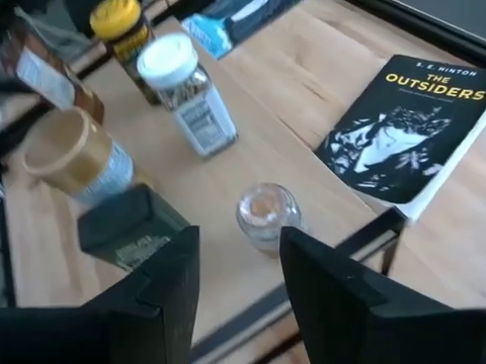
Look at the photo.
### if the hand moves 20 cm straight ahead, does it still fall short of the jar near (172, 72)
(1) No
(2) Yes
(1) No

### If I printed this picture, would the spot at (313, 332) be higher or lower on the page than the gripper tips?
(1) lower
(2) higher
(1) lower

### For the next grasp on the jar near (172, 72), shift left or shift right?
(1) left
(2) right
(1) left

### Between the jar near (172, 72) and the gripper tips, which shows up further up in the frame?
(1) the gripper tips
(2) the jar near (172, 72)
(2) the jar near (172, 72)

